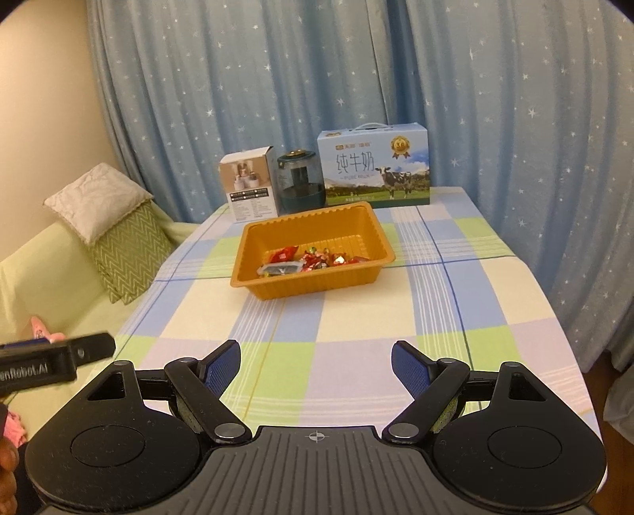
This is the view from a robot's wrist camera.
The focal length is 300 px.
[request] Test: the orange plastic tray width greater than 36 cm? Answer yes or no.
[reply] No.
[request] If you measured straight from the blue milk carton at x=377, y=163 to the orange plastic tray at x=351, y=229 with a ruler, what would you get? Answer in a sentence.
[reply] The real-world distance between the blue milk carton at x=377, y=163 and the orange plastic tray at x=351, y=229 is approximately 20.1 cm.
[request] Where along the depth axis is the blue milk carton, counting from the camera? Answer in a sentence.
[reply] Looking through the camera, the blue milk carton is about 68.7 cm away.
